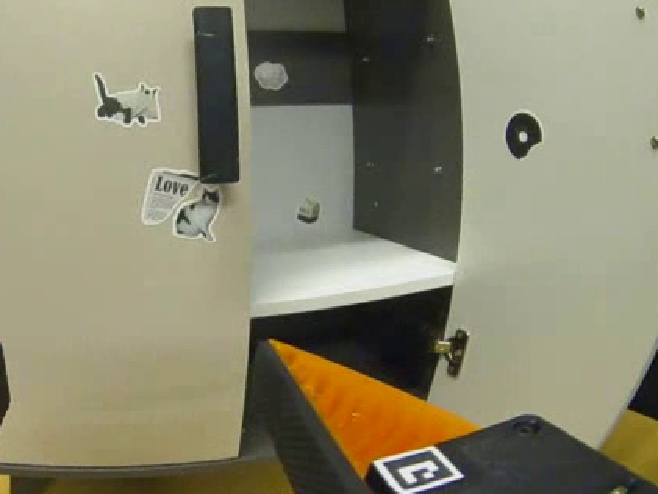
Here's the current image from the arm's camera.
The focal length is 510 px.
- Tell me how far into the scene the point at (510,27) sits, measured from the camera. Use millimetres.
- 392 mm.
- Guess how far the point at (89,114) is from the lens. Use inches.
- 12.7 in.
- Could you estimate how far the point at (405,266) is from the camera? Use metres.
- 0.570 m.
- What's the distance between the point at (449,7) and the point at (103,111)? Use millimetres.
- 374 mm.
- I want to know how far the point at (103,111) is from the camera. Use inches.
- 12.8 in.
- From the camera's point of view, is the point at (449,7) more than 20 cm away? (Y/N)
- Y.
